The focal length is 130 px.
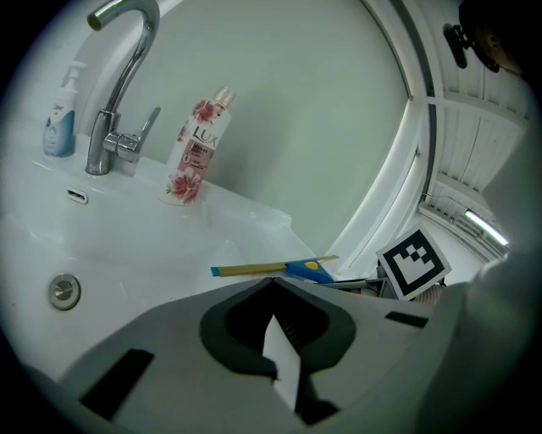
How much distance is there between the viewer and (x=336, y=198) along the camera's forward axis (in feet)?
2.365

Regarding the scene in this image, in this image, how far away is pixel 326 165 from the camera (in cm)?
56.9

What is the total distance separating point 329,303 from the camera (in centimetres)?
6.1

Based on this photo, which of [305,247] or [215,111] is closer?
[215,111]

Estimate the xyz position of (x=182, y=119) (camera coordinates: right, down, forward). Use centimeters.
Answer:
(-25.1, -27.6, 26.6)

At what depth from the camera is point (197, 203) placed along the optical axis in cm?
24.5

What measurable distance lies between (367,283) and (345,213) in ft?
2.753

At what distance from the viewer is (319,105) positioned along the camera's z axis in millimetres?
408

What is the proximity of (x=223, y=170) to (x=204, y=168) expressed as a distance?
0.673ft

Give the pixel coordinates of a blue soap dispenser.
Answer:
(59, 128)

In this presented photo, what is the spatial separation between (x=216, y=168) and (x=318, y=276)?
40.5cm

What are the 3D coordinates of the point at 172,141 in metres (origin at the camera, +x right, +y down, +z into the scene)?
(-0.283, -0.216, 0.281)

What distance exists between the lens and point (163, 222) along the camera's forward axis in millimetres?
166

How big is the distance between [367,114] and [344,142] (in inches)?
11.53

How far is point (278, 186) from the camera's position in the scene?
510 millimetres

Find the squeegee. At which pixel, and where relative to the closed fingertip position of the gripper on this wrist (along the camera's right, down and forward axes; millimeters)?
(279, 267), offset (7, 33, 102)

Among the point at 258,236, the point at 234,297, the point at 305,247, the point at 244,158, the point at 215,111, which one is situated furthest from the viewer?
the point at 244,158

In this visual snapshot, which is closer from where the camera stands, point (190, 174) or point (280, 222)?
point (190, 174)

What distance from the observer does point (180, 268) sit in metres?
0.139
